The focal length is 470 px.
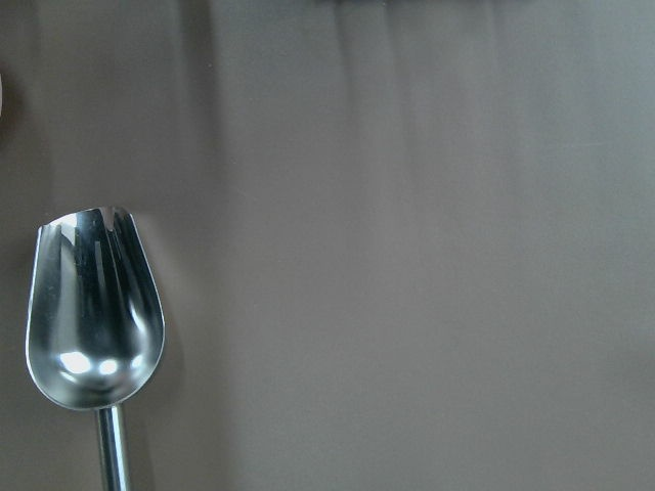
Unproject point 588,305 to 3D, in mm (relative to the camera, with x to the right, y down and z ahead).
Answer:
(213, 50, 388)

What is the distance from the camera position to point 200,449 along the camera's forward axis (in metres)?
0.375

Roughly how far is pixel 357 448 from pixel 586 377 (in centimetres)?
19.6

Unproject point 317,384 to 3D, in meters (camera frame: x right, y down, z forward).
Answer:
(-0.009, 0.112, 0.379)

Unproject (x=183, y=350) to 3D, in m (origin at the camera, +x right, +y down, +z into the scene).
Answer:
(-0.115, 0.084, 0.376)

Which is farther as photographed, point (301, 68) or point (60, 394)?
point (301, 68)

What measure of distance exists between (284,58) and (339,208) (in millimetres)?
128

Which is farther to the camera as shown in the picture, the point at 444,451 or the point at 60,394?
the point at 444,451

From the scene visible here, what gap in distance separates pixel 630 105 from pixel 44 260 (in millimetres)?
480

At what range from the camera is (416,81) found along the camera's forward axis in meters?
0.384

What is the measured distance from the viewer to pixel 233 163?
1.240ft

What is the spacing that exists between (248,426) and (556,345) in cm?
25.8

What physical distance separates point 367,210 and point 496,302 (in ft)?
0.423

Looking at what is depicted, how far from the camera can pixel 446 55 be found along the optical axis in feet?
1.264

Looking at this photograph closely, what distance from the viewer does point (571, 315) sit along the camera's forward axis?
38.7 cm

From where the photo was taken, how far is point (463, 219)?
38.4cm

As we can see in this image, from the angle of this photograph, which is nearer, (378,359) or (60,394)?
(60,394)

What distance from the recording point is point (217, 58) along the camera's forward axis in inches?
14.89

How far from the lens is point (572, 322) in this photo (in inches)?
15.23

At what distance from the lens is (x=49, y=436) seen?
0.371 metres

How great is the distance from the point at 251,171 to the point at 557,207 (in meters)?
0.251
